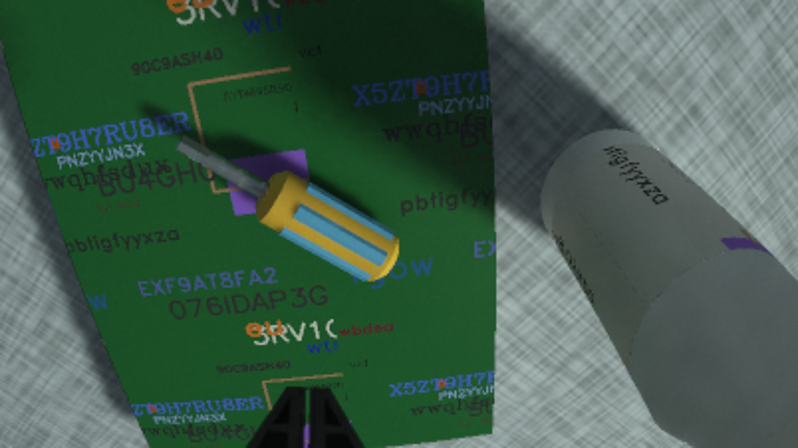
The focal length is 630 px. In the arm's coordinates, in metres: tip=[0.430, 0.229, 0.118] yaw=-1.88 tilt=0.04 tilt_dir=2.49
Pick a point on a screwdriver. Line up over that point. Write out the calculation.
Screwdriver: pixel (308, 217)
Spot straight below the gripper: (314, 251)
Offset right in the picture ≈ -0.003 m
Offset up in the picture ≈ 0.015 m
Picture right, in the arm's axes = (cos(yaw), sin(yaw)) = (cos(-1.88), sin(-1.88)) = (-0.304, -0.953)
Picture up, in the arm's axes = (-sin(yaw), cos(yaw)) = (0.953, -0.304)
Move = offset right × picture right + offset up × picture up = -0.003 × (-0.304, -0.953) + 0.015 × (0.953, -0.304) = (0.015, -0.002) m
New position = tip + move = (0.430, 0.229) + (0.015, -0.002) = (0.445, 0.227) m
Distance to move = √(0.015² + (-0.002)²) = 0.015 m
Lined up before the move (within 0.02 m)? 0.015 < 0.02, so yes
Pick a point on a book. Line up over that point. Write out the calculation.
Book: pixel (270, 78)
Spot straight below the gripper: (314, 251)
Offset right in the picture ≈ -0.015 m
Offset up in the picture ≈ 0.052 m
Picture right, in the arm's axes = (cos(yaw), sin(yaw)) = (cos(-1.88), sin(-1.88)) = (-0.304, -0.953)
Picture up, in the arm's axes = (-sin(yaw), cos(yaw)) = (0.953, -0.304)
Move = offset right × picture right + offset up × picture up = -0.015 × (-0.304, -0.953) + 0.052 × (0.953, -0.304) = (0.054, -0.002) m
New position = tip + move = (0.430, 0.229) + (0.054, -0.002) = (0.484, 0.227) m
Distance to move = √(0.054² + (-0.002)²) = 0.054 m
Lined up before the move (within 0.02 m)? 0.054 ≥ 0.02, so no
